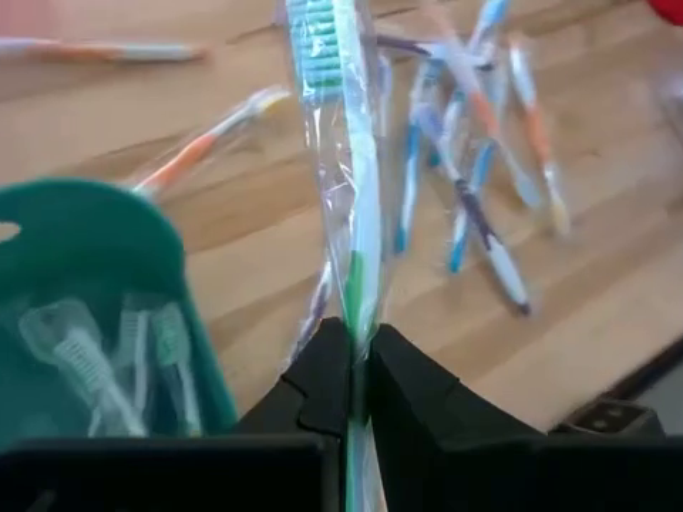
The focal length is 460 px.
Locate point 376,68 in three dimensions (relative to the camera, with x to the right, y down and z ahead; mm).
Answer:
(28, -152, 377)

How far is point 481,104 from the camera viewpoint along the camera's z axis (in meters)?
0.407

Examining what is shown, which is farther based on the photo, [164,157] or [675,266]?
[675,266]

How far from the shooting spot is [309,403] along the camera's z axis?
0.219ft

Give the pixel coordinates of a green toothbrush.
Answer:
(330, 86)

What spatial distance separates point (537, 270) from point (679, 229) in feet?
0.582

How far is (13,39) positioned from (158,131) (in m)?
0.109

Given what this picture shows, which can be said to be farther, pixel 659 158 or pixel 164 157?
pixel 659 158

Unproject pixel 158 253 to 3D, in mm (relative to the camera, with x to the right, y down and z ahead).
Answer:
(-92, -1, 225)

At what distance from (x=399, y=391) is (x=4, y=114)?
328mm

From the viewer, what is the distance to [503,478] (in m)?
0.042

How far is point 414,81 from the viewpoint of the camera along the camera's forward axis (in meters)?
0.389

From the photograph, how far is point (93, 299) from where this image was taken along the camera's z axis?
0.870ft

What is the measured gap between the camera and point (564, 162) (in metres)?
0.428

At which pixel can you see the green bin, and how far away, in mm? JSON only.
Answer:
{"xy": [40, 270], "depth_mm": 244}

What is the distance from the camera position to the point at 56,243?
223 mm

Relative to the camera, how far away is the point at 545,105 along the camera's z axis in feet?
1.423

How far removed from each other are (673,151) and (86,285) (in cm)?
54.1

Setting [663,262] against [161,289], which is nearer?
[161,289]
